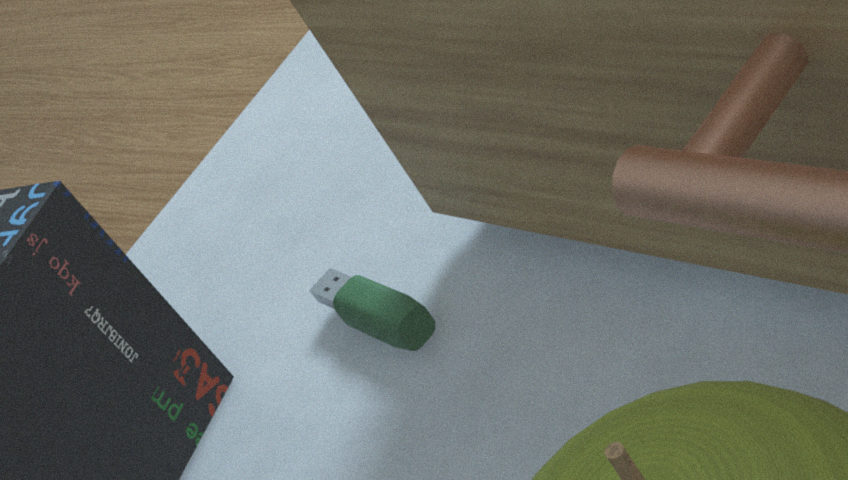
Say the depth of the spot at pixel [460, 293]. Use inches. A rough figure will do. Roughly 13 inches from the viewpoint.
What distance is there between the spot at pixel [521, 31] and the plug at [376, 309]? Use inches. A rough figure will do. Close to 4 inches.
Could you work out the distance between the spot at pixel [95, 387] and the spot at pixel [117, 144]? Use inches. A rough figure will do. I get 86 inches.
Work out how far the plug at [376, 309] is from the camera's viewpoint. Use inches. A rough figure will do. 12 inches, roughly.
